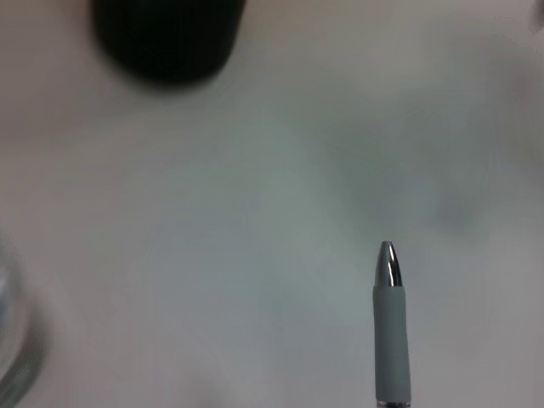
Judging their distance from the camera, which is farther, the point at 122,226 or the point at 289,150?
the point at 289,150

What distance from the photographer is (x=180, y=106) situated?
0.284m

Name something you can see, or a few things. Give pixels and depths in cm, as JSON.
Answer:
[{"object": "pen holder", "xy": [166, 38], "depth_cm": 24.4}]

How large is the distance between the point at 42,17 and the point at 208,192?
0.130 meters

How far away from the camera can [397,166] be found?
0.308m

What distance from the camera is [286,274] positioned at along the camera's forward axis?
0.268 meters

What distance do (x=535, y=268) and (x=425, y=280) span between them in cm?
7.6

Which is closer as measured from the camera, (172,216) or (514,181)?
(172,216)

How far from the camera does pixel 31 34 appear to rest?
0.275m

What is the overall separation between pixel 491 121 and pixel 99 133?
243 millimetres

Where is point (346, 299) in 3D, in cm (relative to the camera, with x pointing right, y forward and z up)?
(4.2, 27.2, -4.9)

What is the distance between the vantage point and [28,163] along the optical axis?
0.830 ft

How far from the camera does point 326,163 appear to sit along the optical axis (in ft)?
0.972

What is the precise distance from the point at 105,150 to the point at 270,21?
130 mm

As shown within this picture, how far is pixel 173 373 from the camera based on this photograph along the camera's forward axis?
0.237 m

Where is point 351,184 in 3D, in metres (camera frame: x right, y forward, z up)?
(0.049, 0.296, 0.012)

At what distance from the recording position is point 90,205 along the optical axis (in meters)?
0.253

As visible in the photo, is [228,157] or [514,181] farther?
[514,181]
